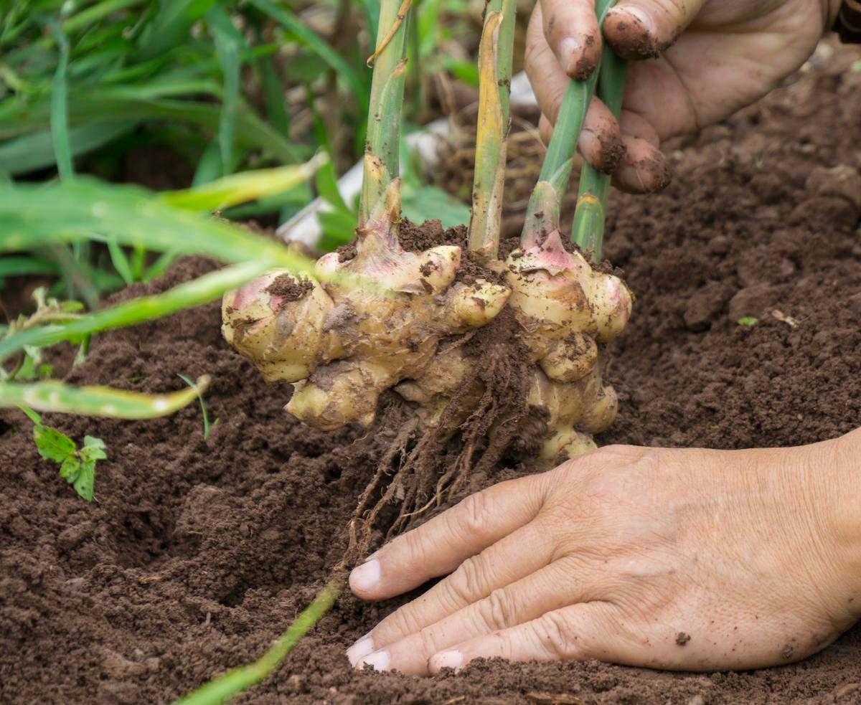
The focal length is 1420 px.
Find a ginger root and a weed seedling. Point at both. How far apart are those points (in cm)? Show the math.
Ginger root: at (415, 327), depth: about 58.9 cm
Weed seedling: at (69, 455), depth: about 62.9 cm
Offset in the image plane: about 16.4 cm
Depth offset = 62.9 - 58.9 = 4.0 cm
Distance = sqrt(offset in the image plane^2 + depth offset^2) = sqrt(16.4^2 + 4.0^2) = 16.9 cm
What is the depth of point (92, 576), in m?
0.59
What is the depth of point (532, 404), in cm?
62.1
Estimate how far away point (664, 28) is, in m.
0.64
